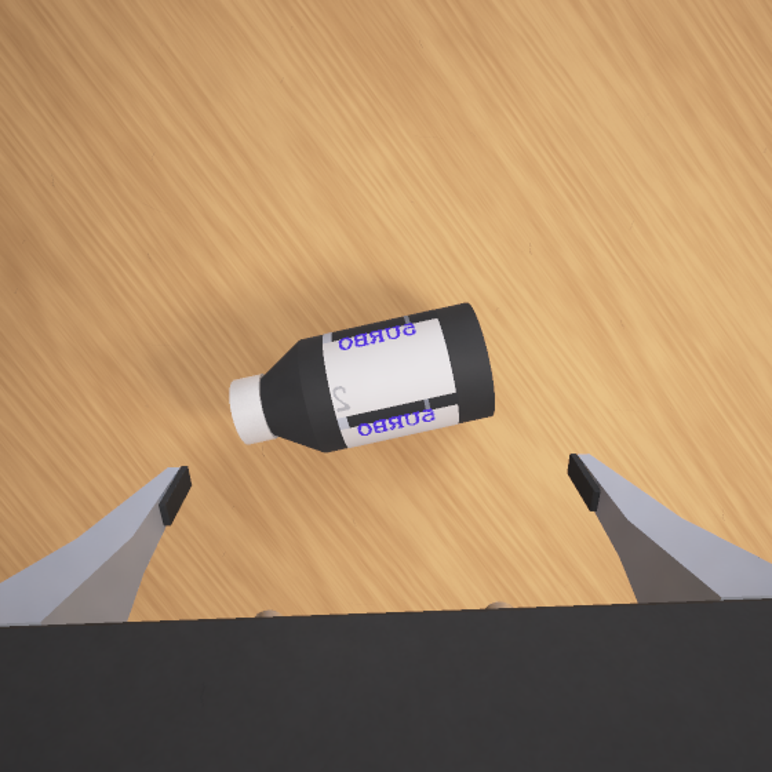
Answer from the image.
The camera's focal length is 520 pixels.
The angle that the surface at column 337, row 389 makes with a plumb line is 85 degrees.
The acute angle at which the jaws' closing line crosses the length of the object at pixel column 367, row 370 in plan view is 11 degrees.
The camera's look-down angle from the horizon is 86 degrees.
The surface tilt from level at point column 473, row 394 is 29 degrees.
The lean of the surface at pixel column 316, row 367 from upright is 61 degrees.
